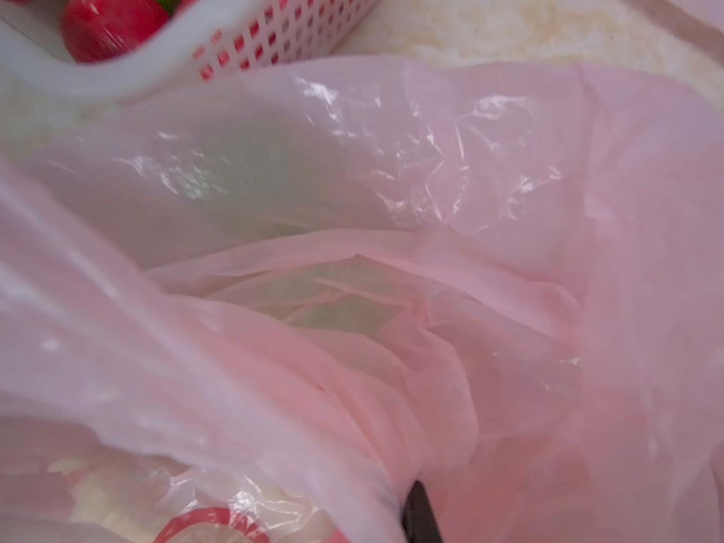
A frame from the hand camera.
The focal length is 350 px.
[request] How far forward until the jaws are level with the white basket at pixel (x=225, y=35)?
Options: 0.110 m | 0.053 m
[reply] 0.110 m
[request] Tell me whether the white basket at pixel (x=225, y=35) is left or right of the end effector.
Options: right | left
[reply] left
